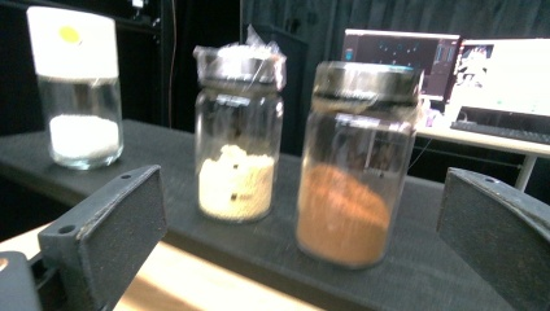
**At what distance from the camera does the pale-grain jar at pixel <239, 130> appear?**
roughly 17.1 centimeters

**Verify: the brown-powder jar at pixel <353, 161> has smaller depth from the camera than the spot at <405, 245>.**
yes

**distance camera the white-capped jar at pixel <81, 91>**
roughly 23.0 centimeters

